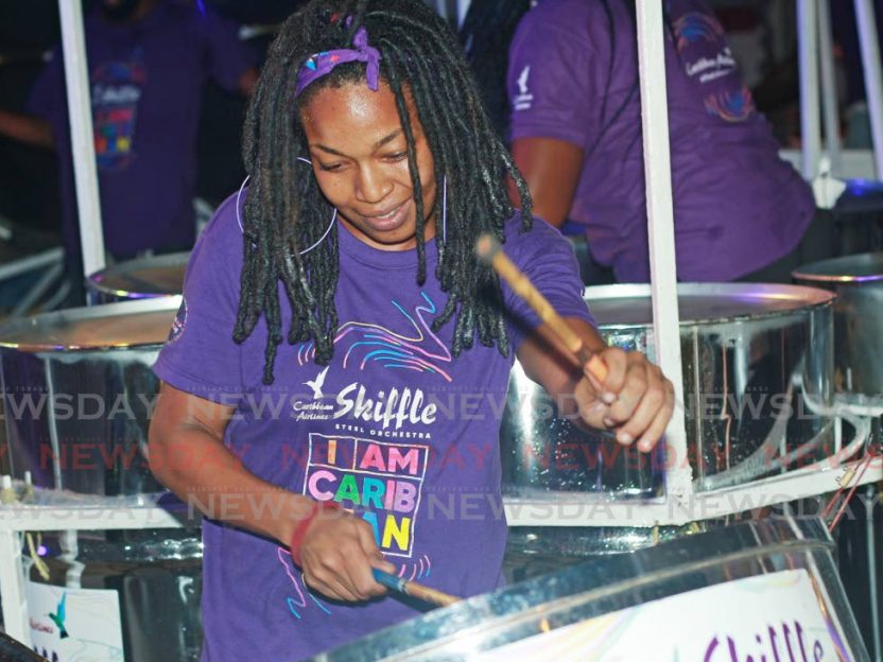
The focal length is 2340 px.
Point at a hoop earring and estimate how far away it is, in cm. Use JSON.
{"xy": [243, 226], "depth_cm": 266.7}
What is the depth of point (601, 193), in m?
3.646
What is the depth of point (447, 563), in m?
2.602
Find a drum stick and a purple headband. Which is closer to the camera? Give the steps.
Drum stick: pixel (539, 306), depth ≈ 222.0 cm
Purple headband: pixel (340, 57), depth ≈ 254.9 cm
Depths: 222.0 < 254.9
Answer: drum stick
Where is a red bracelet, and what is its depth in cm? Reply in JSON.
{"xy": [306, 527], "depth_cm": 245.6}
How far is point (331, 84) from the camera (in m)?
2.546
